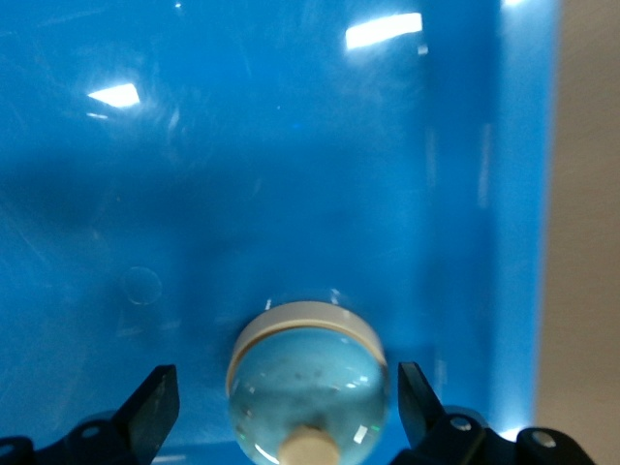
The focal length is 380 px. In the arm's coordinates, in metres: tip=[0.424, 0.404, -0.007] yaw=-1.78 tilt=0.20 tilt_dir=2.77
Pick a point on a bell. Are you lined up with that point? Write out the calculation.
Bell: at (307, 373)
Spot straight below the gripper: (287, 370)
Gap right in the picture: about 0.010 m
Gap up in the picture: about 0.024 m
Picture right, in the arm's axes = (cos(yaw), sin(yaw)) = (cos(-1.78), sin(-1.78)) = (-0.208, -0.978)
Picture up, in the arm's axes = (-sin(yaw), cos(yaw)) = (0.978, -0.208)
Move = gap right * picture right + gap up * picture up = 0.010 * (-0.208, -0.978) + 0.024 * (0.978, -0.208) = (0.021, -0.015) m
New position = tip + move = (0.424, 0.404) + (0.021, -0.015) = (0.445, 0.389) m
Distance to move = sqrt(0.021^2 + (-0.015)^2) = 0.026 m
Lined up (within 0.02 m)? 0.026 >= 0.02, so no
